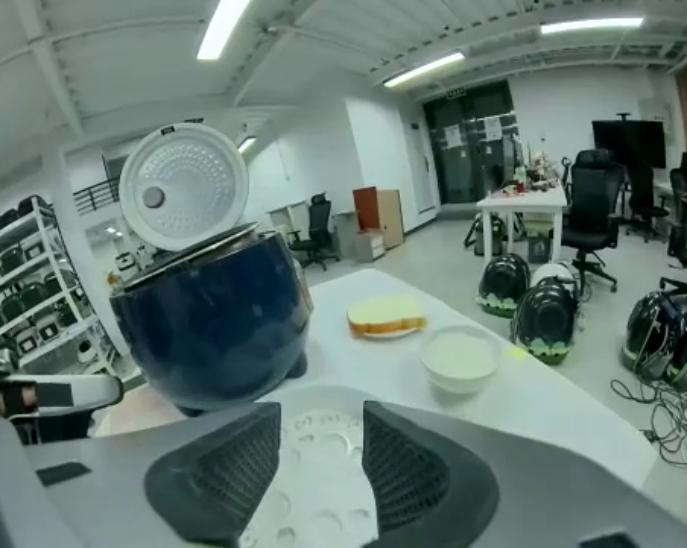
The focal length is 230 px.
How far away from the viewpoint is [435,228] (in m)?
4.204

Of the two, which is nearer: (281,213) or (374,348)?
(374,348)

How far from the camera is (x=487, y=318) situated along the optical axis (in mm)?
1510

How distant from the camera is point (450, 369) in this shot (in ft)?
0.783

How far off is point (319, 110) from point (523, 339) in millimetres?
3857

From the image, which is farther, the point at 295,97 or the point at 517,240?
the point at 295,97

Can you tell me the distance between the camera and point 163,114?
2.106 meters

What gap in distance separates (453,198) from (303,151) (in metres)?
3.270

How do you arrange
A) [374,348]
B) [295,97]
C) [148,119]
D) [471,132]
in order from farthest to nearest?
[471,132] > [295,97] > [148,119] > [374,348]

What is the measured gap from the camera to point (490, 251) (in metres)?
1.622

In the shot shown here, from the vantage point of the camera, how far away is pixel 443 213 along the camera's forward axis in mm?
4844

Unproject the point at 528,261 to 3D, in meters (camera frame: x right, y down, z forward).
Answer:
(1.933, -0.149, 2.091)

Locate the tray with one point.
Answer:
(304, 512)

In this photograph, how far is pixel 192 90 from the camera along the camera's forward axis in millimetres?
2171

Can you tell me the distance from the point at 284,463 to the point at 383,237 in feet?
10.630

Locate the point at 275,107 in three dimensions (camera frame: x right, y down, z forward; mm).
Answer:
(-1032, -2716, 3185)

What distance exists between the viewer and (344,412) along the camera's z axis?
243 millimetres
